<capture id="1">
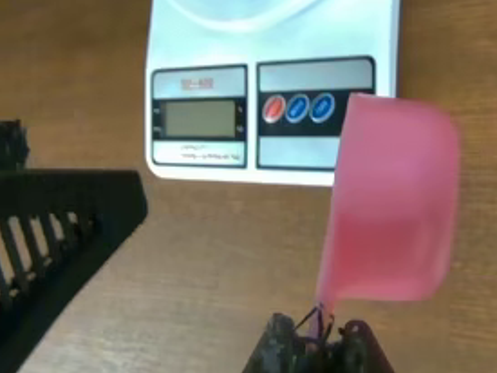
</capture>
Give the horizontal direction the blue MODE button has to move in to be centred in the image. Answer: left
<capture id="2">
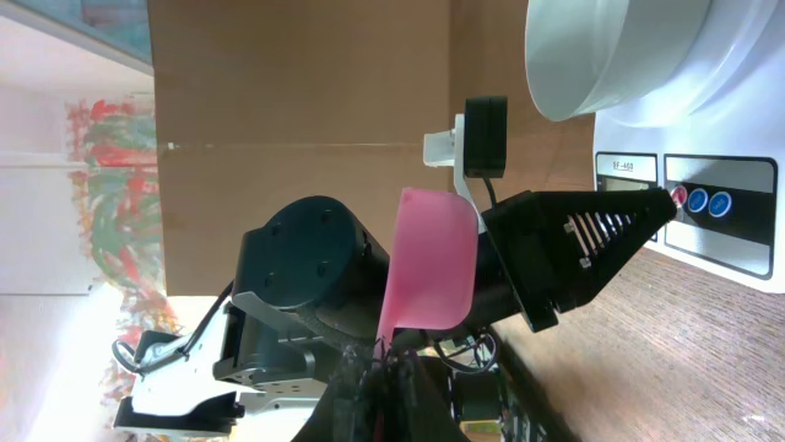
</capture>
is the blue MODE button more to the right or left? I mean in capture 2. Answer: right
